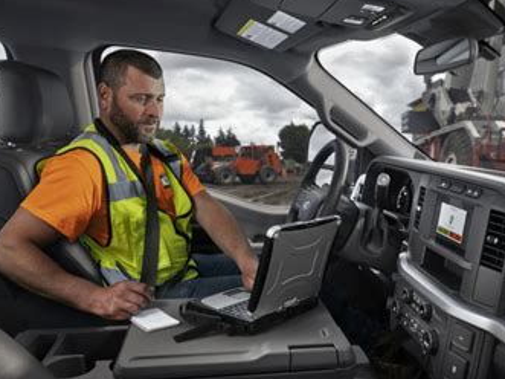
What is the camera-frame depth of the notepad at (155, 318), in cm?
152.7
